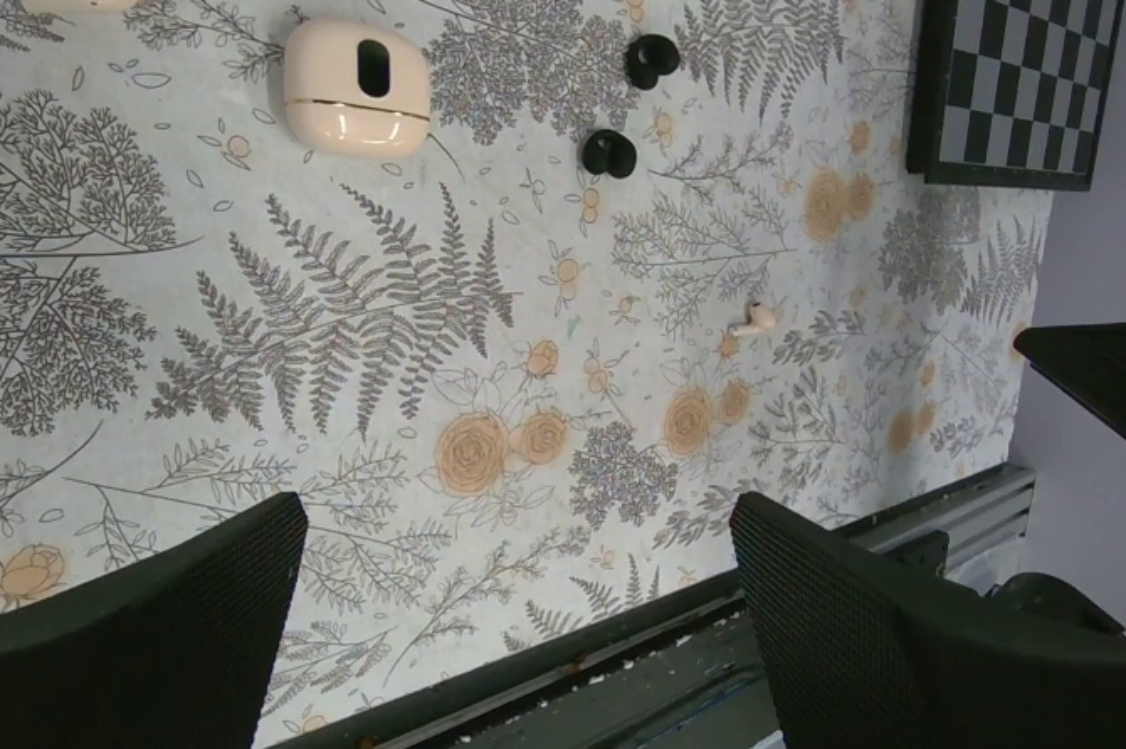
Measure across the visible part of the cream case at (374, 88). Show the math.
True size ≈ 5.3 cm
Opposite edges: (281, 88), (431, 88)
Apparent size = 431 - 281 = 150 px
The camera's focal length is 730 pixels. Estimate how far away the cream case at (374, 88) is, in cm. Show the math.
Depth = focal length × true size / apparent size = 730 × 5.3 / 150 = 25.8 cm
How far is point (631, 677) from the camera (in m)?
0.44
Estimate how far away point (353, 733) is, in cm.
32.9
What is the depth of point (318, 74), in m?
0.24
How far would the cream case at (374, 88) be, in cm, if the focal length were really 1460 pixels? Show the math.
Depth = focal length × true size / apparent size = 1460 × 5.3 / 150 = 51.6 cm
